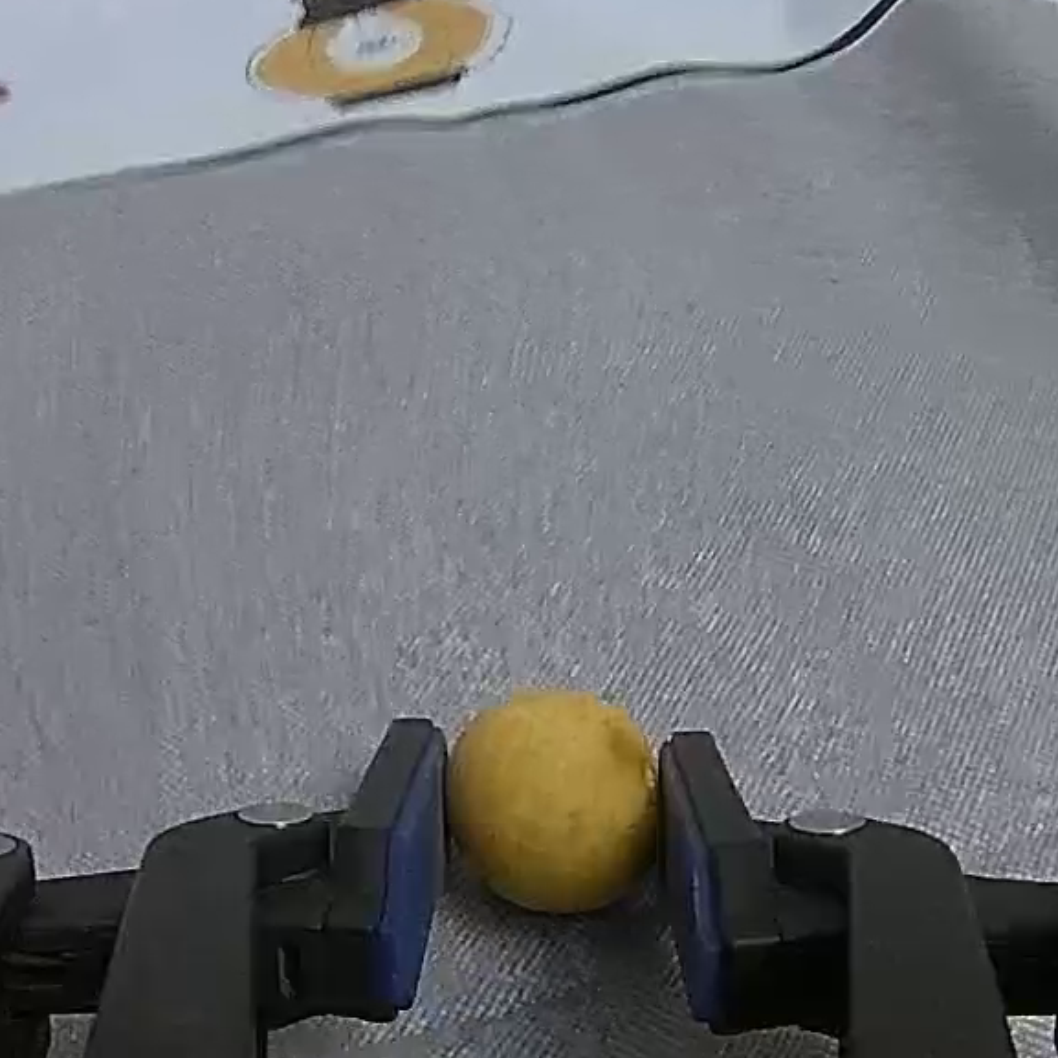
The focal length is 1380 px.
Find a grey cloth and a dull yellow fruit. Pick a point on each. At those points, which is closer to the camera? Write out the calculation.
Grey cloth: at (1022, 422), depth ≈ 21.8 cm
Dull yellow fruit: at (552, 811), depth ≈ 13.1 cm
Compare the depths: 13.1 < 21.8
Closer to the camera: dull yellow fruit
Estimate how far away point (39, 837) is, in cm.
16.3
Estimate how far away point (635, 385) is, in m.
0.23
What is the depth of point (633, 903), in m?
0.14
